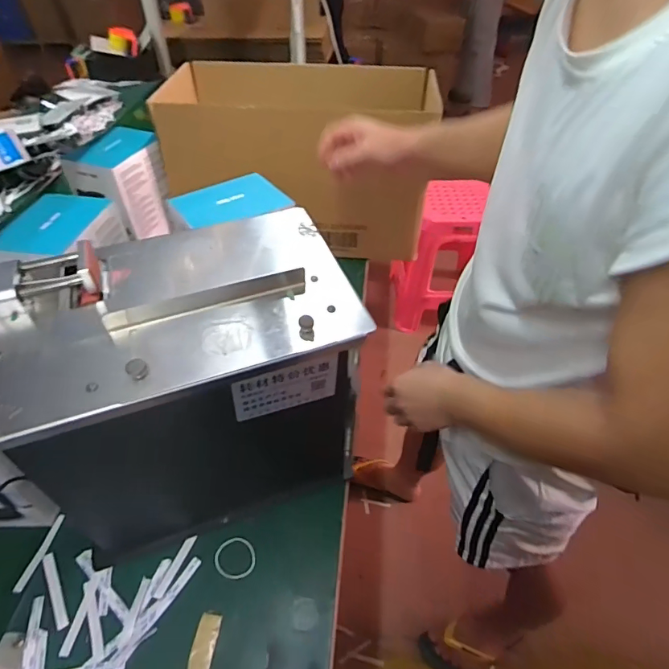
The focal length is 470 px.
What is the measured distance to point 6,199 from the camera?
1.16m

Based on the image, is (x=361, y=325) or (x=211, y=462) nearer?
(x=361, y=325)

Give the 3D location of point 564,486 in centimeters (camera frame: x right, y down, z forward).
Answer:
(29.1, 19.2, 58.7)

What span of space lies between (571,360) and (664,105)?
0.27m

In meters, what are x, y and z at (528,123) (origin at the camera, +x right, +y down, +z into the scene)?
(0.186, -0.202, 0.446)

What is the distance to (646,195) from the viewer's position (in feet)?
0.90

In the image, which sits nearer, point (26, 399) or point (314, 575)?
point (26, 399)

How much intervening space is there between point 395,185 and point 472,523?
2.039 ft

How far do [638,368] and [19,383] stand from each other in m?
0.47

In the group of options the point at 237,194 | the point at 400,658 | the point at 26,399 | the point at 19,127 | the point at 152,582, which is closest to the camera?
the point at 26,399

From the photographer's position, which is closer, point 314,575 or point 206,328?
point 206,328

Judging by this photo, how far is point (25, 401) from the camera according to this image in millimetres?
357

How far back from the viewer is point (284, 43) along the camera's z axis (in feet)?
6.34

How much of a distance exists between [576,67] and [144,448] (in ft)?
1.90

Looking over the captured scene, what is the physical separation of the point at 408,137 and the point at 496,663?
3.915ft

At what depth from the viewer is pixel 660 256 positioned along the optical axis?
27.1 centimetres

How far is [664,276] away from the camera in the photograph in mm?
290

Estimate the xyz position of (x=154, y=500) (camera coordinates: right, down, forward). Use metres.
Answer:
(-0.219, 0.202, 0.566)

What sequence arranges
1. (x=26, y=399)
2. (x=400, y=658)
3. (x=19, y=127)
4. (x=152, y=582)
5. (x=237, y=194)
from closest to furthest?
1. (x=26, y=399)
2. (x=152, y=582)
3. (x=237, y=194)
4. (x=400, y=658)
5. (x=19, y=127)

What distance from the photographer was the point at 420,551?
1.26 m

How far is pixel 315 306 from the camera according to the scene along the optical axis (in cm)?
42.5

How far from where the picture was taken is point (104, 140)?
33.22 inches

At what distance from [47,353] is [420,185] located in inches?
27.81
